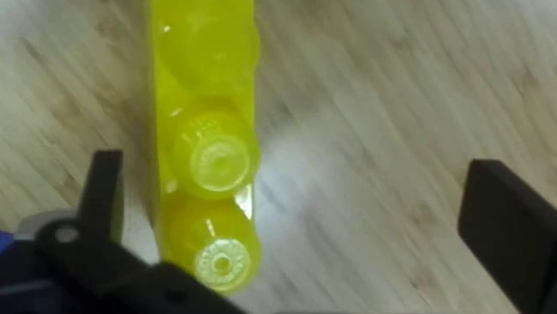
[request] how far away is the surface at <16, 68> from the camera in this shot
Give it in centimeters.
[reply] 20.2
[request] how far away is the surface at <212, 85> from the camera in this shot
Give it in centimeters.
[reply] 17.3
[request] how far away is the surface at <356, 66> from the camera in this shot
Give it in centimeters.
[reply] 23.9
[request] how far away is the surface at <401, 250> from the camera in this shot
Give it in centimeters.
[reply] 26.8
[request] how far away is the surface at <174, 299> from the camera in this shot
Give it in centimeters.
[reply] 9.1
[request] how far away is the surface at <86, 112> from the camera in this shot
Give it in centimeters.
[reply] 21.3
